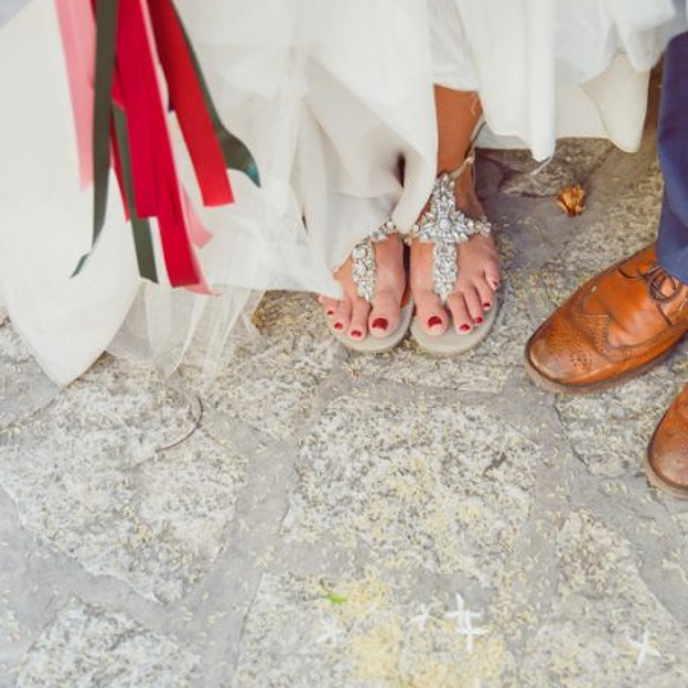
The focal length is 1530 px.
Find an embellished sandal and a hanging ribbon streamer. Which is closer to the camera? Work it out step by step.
Embellished sandal: pixel (445, 265), depth ≈ 169.7 cm
Hanging ribbon streamer: pixel (128, 55), depth ≈ 126.7 cm
Comparison: 126.7 < 169.7
Closer: hanging ribbon streamer
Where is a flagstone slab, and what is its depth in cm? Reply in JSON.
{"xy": [600, 655], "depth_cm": 144.7}
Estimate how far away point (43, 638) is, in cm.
149.5
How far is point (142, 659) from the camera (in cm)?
147.5
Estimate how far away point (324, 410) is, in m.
1.65
